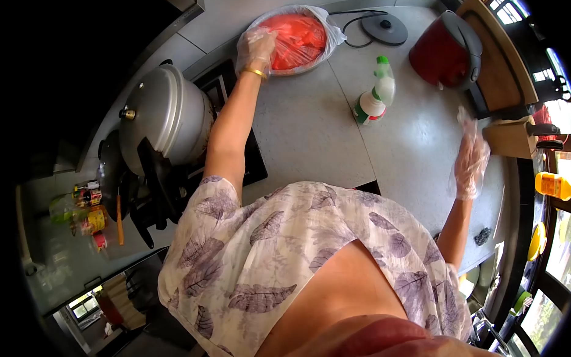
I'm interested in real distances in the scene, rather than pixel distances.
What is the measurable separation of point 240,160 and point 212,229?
0.18 metres

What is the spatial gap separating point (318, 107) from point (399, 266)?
0.44m

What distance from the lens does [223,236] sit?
19.5 centimetres

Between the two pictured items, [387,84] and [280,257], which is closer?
[280,257]

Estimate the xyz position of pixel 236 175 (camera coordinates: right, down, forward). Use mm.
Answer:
(-84, -6, 316)

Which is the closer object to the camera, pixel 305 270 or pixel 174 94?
pixel 305 270

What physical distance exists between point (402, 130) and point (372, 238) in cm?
38.7

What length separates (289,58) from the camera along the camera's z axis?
380mm

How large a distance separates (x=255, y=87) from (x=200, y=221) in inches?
10.76

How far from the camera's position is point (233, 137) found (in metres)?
0.32

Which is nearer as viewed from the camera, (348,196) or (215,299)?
(215,299)

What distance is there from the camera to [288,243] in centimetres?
18.4

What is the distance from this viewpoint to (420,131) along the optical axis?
42.4cm

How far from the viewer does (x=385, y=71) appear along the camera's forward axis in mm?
251

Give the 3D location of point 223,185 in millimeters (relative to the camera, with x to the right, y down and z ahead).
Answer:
(-88, 9, 258)

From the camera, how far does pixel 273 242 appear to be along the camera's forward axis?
0.18m

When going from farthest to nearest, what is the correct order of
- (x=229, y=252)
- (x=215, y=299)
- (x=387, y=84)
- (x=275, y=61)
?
(x=275, y=61)
(x=387, y=84)
(x=229, y=252)
(x=215, y=299)

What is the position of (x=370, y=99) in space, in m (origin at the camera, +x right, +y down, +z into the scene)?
(0.172, -0.168, 0.340)

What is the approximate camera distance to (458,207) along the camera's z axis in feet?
0.81

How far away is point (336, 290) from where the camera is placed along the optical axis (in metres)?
0.14

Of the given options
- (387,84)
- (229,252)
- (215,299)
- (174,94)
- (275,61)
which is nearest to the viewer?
(215,299)

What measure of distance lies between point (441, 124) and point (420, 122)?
79 millimetres

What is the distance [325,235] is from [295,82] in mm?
457
